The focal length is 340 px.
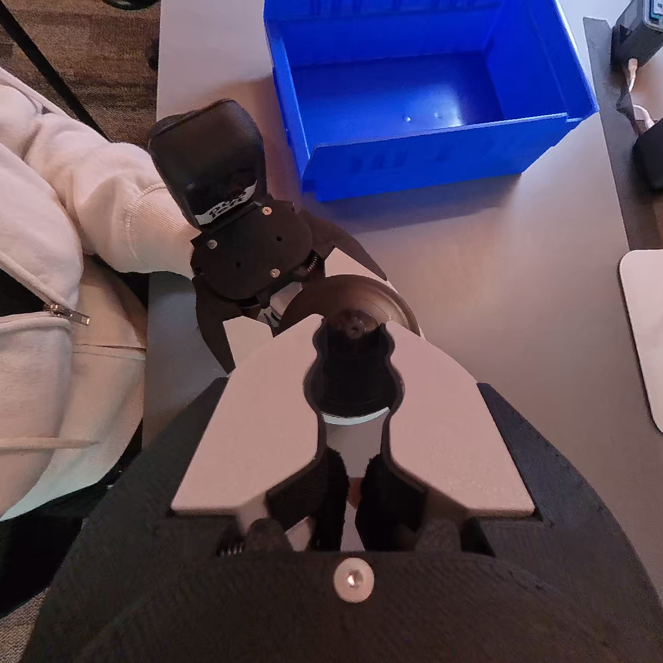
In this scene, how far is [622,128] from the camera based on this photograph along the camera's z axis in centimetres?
44.3

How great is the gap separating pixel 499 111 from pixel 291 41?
26.9 centimetres

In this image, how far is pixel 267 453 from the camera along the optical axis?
7.4 centimetres

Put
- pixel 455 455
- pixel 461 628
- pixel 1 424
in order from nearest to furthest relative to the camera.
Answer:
pixel 461 628
pixel 455 455
pixel 1 424

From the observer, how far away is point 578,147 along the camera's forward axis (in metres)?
0.43

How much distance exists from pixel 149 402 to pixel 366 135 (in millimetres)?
385

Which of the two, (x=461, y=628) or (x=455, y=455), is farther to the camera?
(x=455, y=455)

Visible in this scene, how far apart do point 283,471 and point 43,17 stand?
194.2 centimetres

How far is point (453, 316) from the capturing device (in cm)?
37.5

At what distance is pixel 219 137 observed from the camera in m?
0.14

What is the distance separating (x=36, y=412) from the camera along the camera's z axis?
0.25m

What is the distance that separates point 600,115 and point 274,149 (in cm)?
43.7

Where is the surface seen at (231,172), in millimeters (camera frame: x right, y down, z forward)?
(-41, -66, 149)

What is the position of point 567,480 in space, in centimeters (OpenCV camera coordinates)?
(4.8, 3.1, 6.5)

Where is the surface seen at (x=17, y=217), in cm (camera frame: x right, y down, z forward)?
(-20.6, -7.5, 24.5)

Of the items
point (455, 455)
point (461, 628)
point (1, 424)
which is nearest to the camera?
point (461, 628)

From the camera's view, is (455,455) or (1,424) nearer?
(455,455)

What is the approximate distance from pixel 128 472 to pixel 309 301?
3.87 inches

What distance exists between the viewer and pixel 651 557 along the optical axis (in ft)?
1.06

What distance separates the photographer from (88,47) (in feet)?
4.25

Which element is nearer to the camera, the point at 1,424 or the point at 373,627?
the point at 373,627

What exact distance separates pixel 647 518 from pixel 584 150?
0.45 meters

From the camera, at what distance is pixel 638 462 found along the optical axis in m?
0.35
